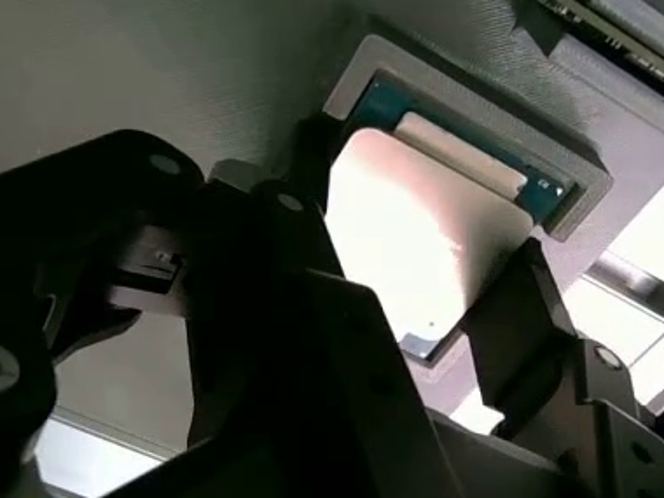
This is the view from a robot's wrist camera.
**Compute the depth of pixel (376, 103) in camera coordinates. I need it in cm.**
Around 13.0 cm.

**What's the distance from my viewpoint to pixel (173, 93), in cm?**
Approximately 14.3 cm.

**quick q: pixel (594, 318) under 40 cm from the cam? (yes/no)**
Yes.

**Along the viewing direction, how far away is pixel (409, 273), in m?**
Roughly 0.146 m from the viewpoint.

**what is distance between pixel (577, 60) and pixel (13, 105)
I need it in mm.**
Around 112 mm.

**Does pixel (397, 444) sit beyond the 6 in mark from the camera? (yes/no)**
No.

